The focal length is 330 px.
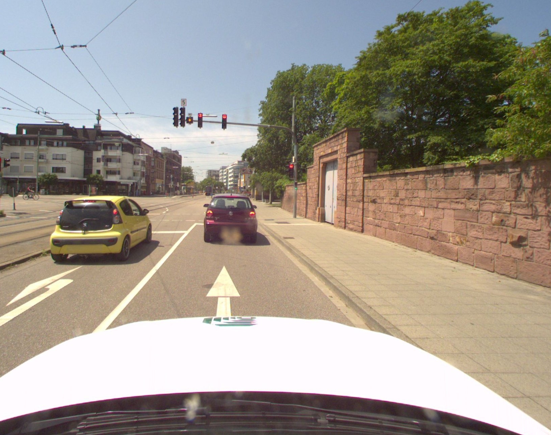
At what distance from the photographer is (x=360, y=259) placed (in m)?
7.17

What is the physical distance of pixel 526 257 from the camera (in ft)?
18.9

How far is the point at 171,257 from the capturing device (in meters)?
7.28

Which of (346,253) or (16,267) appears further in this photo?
(346,253)

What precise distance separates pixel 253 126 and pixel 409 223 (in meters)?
12.1

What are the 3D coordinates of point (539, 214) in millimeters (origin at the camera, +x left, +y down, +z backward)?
(-3806, -74, -5534)

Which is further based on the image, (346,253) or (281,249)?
(281,249)

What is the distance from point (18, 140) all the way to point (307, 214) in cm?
7178

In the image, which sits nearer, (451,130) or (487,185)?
(487,185)

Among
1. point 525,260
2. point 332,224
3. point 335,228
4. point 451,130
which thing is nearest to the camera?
point 525,260

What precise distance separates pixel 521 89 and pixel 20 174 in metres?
80.0

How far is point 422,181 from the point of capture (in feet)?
27.5

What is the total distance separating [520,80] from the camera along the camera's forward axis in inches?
193

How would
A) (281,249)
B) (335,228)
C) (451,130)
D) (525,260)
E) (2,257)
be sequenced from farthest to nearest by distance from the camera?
(451,130)
(335,228)
(281,249)
(2,257)
(525,260)

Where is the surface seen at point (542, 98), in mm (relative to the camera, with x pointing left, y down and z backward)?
(-3425, -1571, -4799)

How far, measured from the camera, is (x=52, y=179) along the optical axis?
57870mm

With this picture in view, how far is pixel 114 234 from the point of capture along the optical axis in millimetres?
6605

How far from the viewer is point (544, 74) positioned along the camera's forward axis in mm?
4795

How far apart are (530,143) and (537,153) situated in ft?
0.75

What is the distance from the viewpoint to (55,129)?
64240 mm

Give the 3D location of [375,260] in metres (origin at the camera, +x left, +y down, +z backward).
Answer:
(-1.96, 0.83, -7.16)

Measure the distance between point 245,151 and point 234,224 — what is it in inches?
949

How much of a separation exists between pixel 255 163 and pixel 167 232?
23.2 metres
